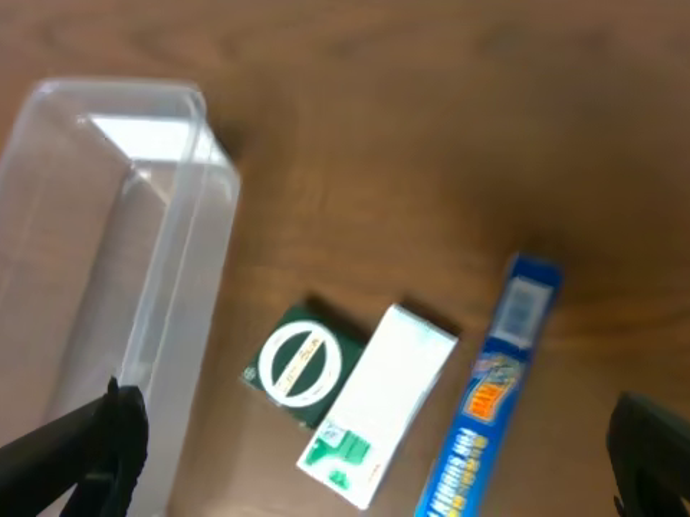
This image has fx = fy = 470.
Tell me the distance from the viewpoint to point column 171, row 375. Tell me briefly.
That's 31 centimetres.
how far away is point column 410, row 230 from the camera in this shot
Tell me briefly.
I'd say 36 centimetres.
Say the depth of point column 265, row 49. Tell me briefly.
44 centimetres from the camera.
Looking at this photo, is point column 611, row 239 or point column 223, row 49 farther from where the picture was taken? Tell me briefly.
I'd go with point column 223, row 49.
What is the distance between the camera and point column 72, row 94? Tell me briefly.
Close to 34 centimetres.
